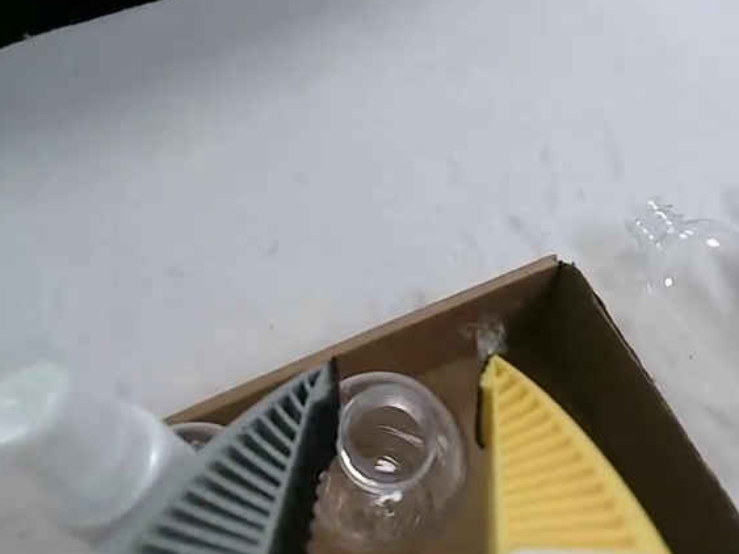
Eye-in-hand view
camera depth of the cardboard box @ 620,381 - 18.8 centimeters
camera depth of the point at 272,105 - 32.6 centimeters
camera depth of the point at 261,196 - 29.5 centimeters
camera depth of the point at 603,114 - 31.1 centimeters
